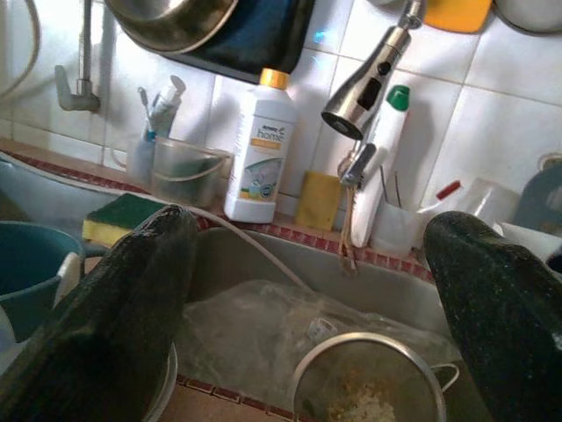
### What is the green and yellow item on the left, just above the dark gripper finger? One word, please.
Sponge

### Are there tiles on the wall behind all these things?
Yes, the wall is covered with white tiles.

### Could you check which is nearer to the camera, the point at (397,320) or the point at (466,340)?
The point at (466,340)

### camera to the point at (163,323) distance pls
7.6 centimeters

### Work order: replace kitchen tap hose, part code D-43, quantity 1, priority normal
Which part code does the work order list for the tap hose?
D-43

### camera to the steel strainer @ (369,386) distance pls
45.3 centimeters

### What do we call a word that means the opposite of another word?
A word with the opposite meaning is called an antonym.

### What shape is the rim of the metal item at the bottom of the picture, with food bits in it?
Round

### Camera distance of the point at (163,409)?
20.7 centimeters

